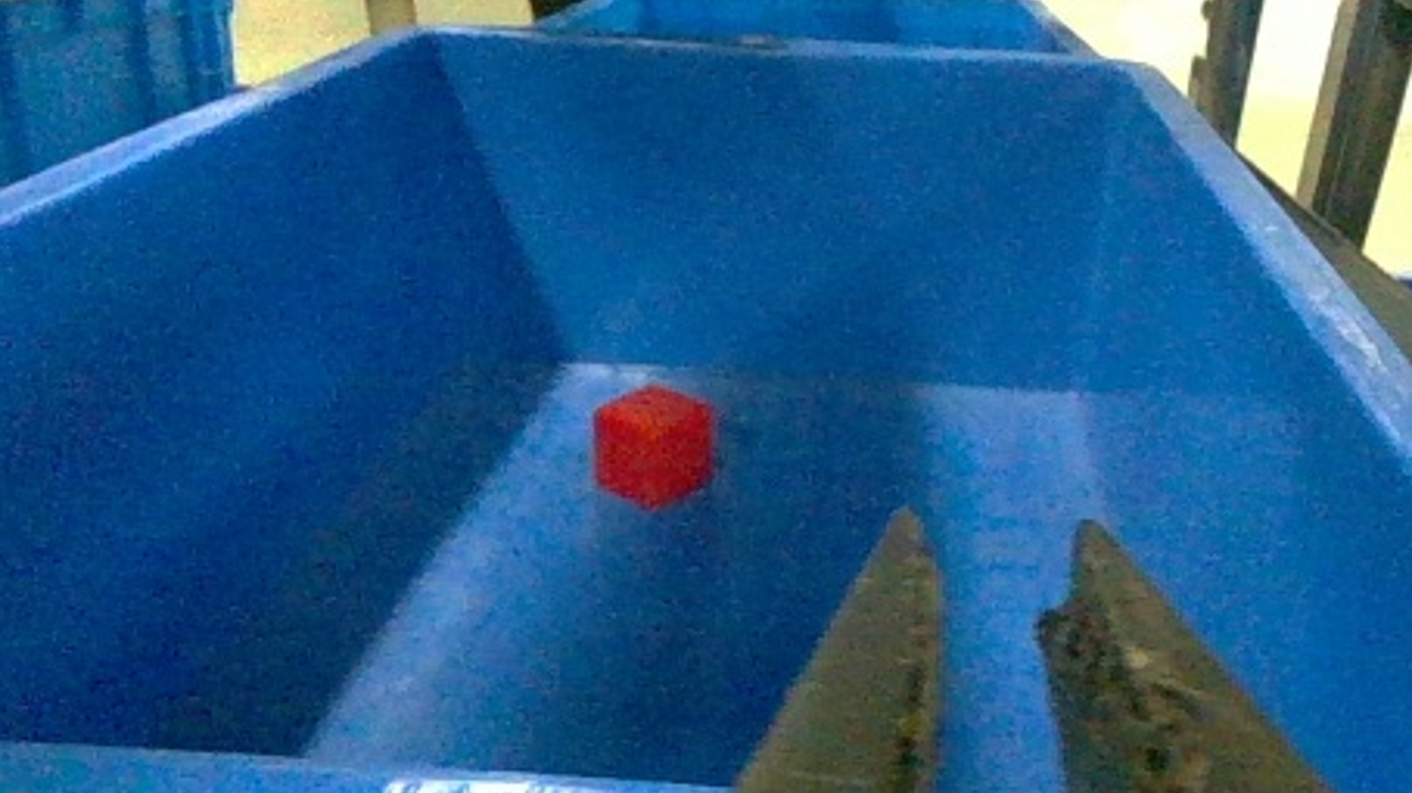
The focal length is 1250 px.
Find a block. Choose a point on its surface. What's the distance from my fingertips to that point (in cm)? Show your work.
Where the fingertips would meet: at (1002, 554), depth ≈ 10.1 cm
Block: at (651, 449), depth ≈ 50.5 cm
Ahead = object depth - fingertip depth = 50.5 - 10.1 = 40.4 cm
Right of the fingertips ≈ -10.6 cm
Down from the fingertips ≈ 4.9 cm
Straight-line distance = sqrt(ahead^2 + right^2 + down^2) = sqrt(40.4^2 + (-10.6)^2 + 4.9^2) = 42.1 cm
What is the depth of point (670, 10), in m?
0.977
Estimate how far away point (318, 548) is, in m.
0.472
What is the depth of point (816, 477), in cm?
54.2
